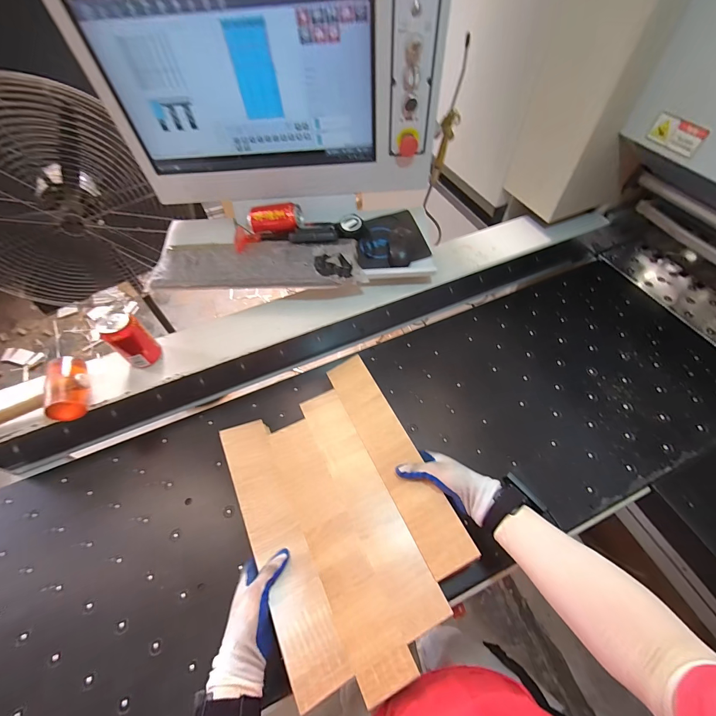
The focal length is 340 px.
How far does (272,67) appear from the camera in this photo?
600 millimetres

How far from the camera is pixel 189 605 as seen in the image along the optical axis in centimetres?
55.3

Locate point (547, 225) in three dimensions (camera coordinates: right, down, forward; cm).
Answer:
(48.3, -33.8, 85.5)

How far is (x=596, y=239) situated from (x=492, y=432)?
0.719m

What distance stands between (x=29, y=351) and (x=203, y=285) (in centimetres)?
210.2

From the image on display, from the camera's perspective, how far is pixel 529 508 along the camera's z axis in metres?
0.469

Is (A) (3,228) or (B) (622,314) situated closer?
(B) (622,314)

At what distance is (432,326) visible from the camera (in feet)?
2.773

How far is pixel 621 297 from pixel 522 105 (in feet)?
1.768

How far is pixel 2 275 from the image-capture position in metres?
1.023

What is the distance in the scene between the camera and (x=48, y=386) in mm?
597

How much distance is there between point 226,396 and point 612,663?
0.754 m

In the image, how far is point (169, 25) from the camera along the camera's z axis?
554 millimetres

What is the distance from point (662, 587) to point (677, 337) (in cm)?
106.6

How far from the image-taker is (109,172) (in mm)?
977

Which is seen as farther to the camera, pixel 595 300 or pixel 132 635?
pixel 595 300

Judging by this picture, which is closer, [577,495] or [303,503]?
[303,503]

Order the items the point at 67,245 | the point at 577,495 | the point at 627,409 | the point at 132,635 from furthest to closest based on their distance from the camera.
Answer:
the point at 67,245, the point at 627,409, the point at 577,495, the point at 132,635

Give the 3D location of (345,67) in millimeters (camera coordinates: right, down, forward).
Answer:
(-23, -521, 601)

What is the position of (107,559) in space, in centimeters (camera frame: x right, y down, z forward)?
(-44.5, 35.8, 59.7)

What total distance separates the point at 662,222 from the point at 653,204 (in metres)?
0.058

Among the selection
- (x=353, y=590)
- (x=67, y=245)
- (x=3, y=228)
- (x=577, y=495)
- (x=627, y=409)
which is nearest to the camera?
(x=353, y=590)

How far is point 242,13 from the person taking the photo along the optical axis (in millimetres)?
543
